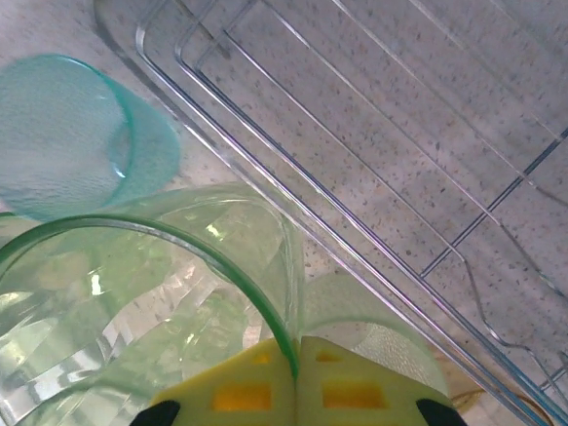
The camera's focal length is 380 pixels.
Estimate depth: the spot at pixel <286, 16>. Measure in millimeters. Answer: Estimated at 254 mm.
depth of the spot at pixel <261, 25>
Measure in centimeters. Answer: Roughly 25.7 cm.
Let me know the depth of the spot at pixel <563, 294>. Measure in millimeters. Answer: I'd say 257 mm.
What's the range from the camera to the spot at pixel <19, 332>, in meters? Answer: Around 0.100 m.
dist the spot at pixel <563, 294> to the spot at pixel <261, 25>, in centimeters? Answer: It comes to 27.7 cm.
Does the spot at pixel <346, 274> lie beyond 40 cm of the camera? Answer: No.
